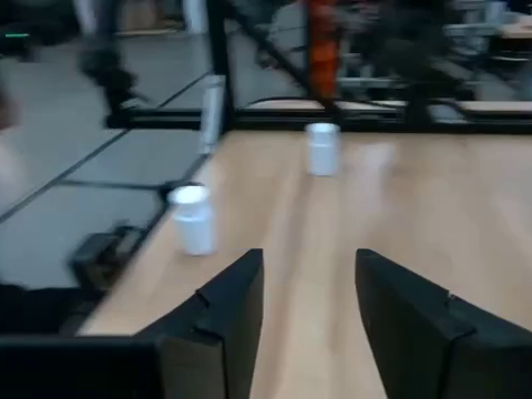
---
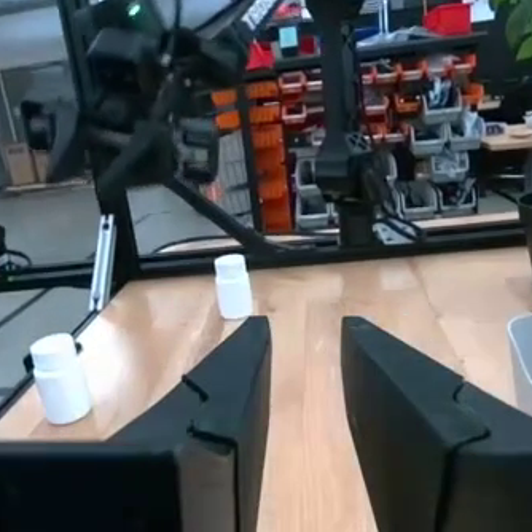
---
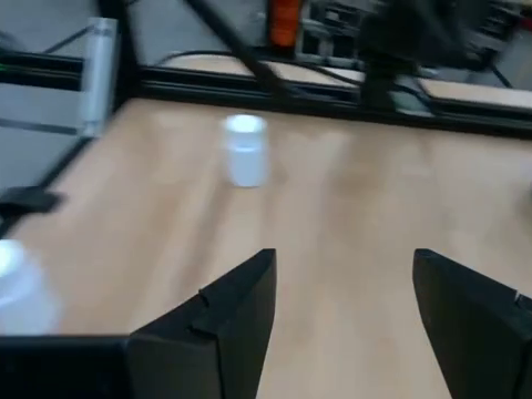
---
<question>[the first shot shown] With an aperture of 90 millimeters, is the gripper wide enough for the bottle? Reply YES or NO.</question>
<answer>YES</answer>
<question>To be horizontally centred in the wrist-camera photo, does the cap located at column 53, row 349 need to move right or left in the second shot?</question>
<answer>right</answer>
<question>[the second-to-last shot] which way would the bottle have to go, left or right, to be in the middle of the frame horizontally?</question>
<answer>right</answer>
